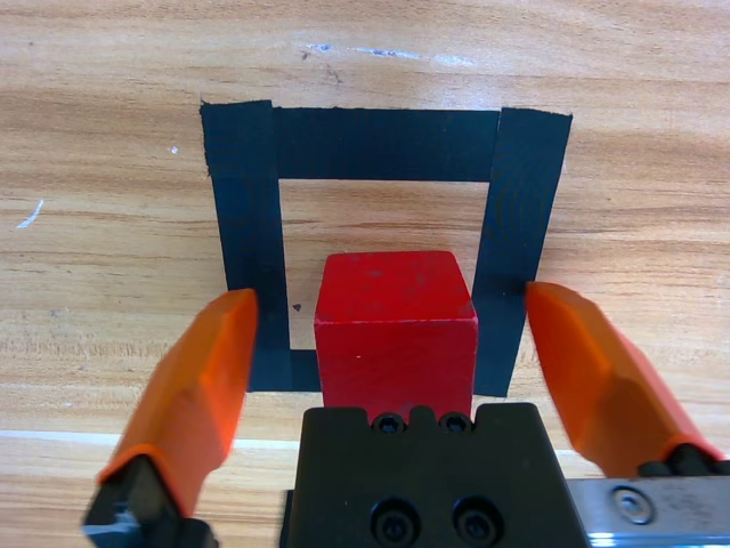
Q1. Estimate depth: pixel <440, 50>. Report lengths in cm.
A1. It's about 11.6 cm away.

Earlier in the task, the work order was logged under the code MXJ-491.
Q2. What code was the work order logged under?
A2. The work order was logged under the code MXJ-491.

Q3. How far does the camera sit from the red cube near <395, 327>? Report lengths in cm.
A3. Its depth is about 10.6 cm.

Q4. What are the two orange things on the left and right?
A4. Gripper fingers

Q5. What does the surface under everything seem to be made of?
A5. It seems to be made of wood, or something with a wood-grain finish.

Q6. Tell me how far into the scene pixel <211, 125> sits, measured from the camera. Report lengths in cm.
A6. The depth is 12.6 cm.

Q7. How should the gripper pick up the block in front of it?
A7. Squeeze it gently from both sides

